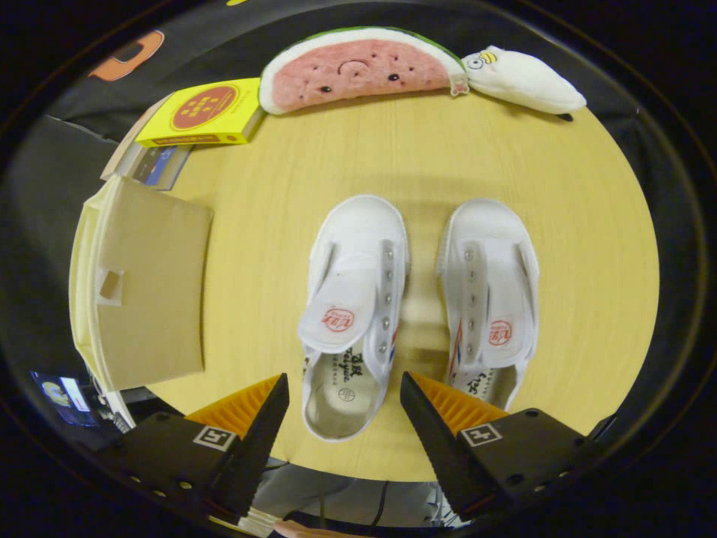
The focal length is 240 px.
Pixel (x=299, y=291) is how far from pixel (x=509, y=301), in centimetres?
Looks like 19.9 cm.
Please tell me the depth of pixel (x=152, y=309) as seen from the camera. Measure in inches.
It's roughly 7.8 in from the lens.
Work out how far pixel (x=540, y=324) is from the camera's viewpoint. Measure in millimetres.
The depth is 187 mm.
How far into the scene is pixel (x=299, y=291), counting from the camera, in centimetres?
The depth is 24.9 cm.
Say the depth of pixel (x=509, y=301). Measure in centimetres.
Its depth is about 15.0 cm.
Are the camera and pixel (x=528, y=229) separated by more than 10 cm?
Yes.
